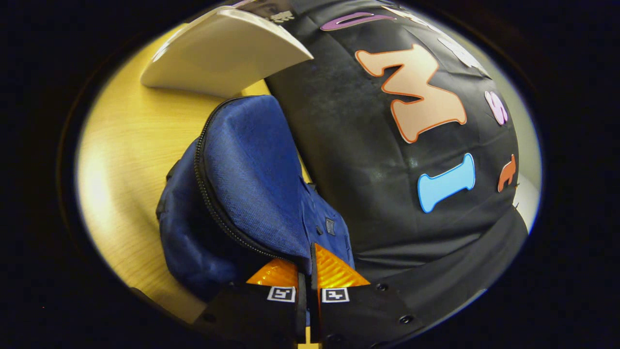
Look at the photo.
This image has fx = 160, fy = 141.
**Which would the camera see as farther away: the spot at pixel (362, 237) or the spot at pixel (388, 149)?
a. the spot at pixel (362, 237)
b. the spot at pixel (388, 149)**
a. the spot at pixel (362, 237)

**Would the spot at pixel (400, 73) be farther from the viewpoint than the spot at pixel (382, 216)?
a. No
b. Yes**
a. No

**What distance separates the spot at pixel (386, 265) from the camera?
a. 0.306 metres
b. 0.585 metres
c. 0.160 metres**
b. 0.585 metres

